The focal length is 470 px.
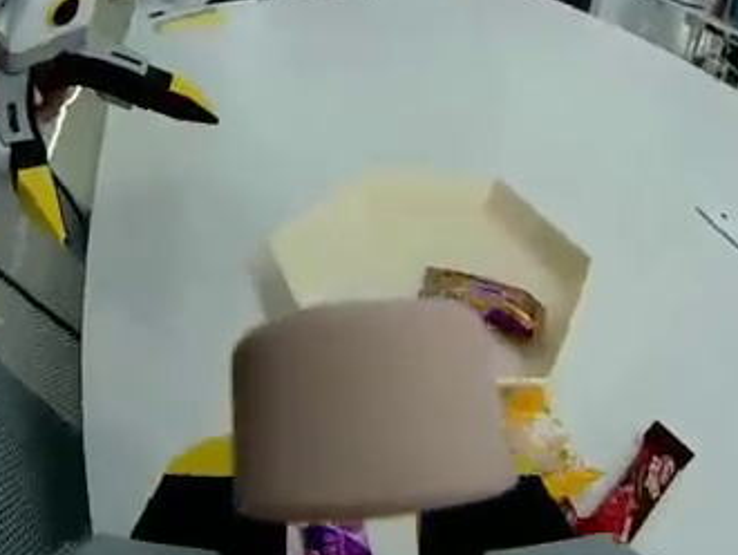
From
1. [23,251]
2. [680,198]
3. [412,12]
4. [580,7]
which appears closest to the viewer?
[23,251]

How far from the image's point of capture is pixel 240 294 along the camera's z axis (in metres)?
0.323

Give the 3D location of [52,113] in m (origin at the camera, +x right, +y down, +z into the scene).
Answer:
(-0.253, -0.125, 0.299)

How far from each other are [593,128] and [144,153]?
54.3 cm

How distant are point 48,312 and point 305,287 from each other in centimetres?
19.9

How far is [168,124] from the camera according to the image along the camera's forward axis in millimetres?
499

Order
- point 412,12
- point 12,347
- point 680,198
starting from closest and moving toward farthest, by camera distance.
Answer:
point 12,347, point 680,198, point 412,12

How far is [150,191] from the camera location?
0.404 metres

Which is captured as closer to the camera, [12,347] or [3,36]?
[3,36]

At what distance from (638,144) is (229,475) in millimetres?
607

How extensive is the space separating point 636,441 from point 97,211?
464 mm

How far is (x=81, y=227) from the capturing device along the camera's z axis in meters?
0.366

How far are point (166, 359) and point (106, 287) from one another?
91 millimetres

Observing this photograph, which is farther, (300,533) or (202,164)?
(202,164)

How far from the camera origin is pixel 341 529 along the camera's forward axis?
0.658 ft

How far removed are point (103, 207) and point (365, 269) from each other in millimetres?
253

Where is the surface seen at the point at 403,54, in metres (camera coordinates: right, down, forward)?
(0.056, -0.349, 0.684)

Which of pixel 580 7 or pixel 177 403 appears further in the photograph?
pixel 580 7

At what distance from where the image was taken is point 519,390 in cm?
25.9

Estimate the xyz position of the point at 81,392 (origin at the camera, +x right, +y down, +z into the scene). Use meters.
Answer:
(-0.182, 0.079, 0.257)

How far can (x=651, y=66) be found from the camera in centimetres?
78.4

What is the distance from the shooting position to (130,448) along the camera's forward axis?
23.4 centimetres

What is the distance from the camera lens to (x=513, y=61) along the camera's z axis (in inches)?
27.58
